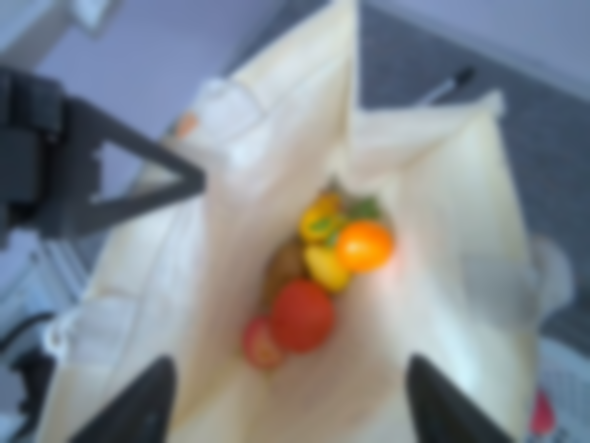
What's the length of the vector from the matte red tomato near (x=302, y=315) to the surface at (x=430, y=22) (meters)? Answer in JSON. {"value_m": 0.502}
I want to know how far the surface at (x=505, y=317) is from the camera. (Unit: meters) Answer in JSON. {"value_m": 0.151}
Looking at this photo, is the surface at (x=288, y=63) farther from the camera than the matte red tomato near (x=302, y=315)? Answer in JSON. {"value": false}
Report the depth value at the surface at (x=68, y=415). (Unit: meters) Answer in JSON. {"value_m": 0.156}
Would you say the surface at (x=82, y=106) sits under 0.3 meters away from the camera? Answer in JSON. {"value": true}
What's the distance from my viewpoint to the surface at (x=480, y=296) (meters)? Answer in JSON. {"value_m": 0.162}
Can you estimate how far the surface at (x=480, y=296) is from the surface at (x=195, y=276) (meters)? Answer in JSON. {"value_m": 0.194}
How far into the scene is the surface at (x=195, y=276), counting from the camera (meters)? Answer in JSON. {"value_m": 0.215}
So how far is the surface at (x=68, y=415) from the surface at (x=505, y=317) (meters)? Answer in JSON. {"value_m": 0.249}
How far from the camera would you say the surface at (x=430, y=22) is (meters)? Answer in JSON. {"value_m": 0.469}
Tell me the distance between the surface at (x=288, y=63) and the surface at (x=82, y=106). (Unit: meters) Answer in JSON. {"value_m": 0.115}
